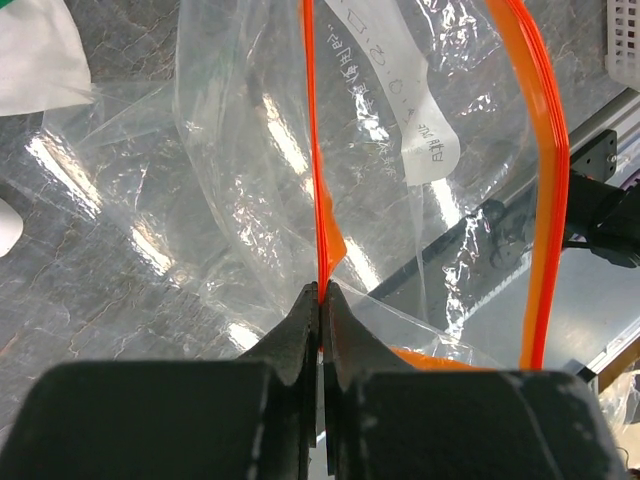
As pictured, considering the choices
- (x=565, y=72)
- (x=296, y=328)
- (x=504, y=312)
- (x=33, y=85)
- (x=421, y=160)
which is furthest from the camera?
(x=504, y=312)

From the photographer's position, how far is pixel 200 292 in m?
0.321

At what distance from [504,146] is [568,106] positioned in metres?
0.092

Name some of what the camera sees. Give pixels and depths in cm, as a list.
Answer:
- zip-top bag (250, 151): 29.0 cm

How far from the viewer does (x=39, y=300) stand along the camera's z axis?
0.268m

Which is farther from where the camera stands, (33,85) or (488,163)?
(488,163)

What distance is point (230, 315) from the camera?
343mm

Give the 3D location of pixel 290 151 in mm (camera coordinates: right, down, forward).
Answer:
(-27, -70, 303)

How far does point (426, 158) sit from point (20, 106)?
0.304 metres

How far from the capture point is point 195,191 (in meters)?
0.284

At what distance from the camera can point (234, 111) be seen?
273 mm

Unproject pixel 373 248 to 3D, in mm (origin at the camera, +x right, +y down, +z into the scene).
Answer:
(46, 7, 385)

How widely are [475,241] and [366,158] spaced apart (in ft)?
0.625

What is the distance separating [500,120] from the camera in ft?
1.281

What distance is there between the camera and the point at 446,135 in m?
0.367

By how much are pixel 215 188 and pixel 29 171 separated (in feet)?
0.368

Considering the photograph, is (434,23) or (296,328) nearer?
(296,328)

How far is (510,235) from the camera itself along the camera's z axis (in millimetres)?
470
